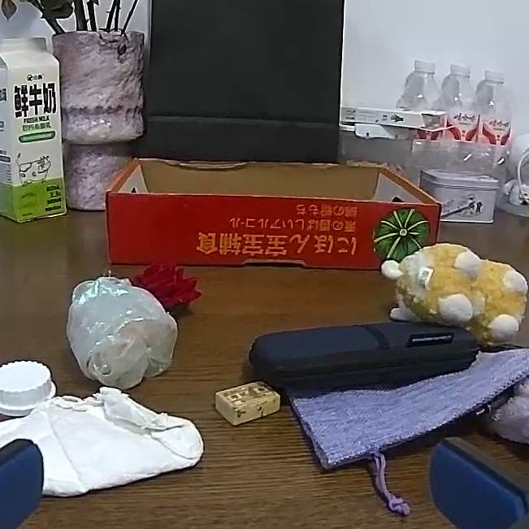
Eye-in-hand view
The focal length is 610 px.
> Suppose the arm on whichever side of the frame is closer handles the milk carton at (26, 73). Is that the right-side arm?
No.
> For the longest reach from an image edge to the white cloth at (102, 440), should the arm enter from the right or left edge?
Right.
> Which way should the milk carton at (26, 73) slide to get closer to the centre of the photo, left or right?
Right.
